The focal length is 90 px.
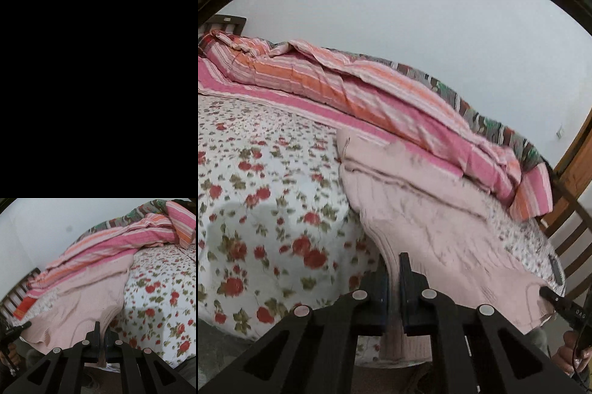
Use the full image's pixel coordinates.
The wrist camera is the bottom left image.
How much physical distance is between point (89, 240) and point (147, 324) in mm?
610

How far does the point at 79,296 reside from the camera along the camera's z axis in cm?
32.8

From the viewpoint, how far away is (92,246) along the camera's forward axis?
0.55 meters

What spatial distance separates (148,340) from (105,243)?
1.803 feet

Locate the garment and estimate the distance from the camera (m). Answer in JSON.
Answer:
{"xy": [78, 306], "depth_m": 0.289}

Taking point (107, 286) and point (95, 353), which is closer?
point (95, 353)

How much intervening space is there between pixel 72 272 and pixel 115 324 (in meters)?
0.63

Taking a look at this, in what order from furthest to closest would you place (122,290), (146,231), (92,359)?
(146,231) > (122,290) > (92,359)

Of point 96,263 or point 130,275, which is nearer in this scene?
point 130,275

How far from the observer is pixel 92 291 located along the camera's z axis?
31.4 cm

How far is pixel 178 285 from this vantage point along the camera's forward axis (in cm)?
14.8

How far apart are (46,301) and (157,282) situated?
2.105 ft

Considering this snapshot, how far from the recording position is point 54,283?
0.82m

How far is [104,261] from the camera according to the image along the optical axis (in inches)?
22.08

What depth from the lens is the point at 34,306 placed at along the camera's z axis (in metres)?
0.69

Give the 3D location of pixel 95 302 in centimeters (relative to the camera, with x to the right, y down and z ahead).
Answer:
(-0.6, 1.8, 26.3)

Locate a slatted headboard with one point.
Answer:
[14,294]

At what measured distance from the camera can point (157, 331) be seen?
5.35 inches

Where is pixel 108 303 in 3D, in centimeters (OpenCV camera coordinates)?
(2.7, 1.8, 23.0)
